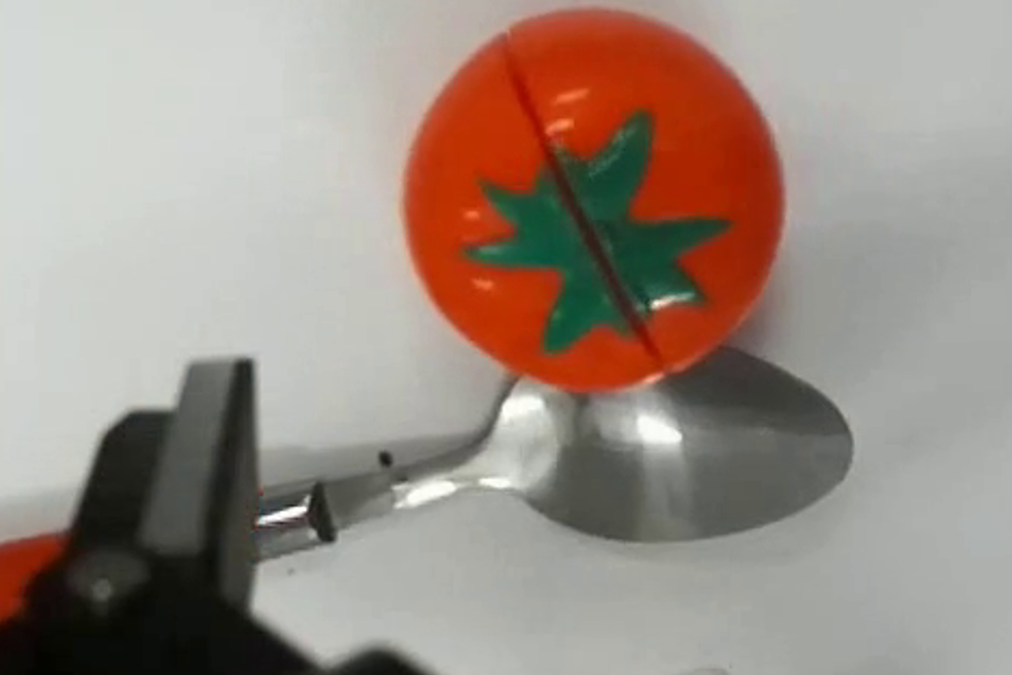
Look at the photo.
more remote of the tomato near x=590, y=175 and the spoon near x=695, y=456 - the spoon
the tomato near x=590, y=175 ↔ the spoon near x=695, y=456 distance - 6 cm
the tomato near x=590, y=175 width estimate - 6 cm
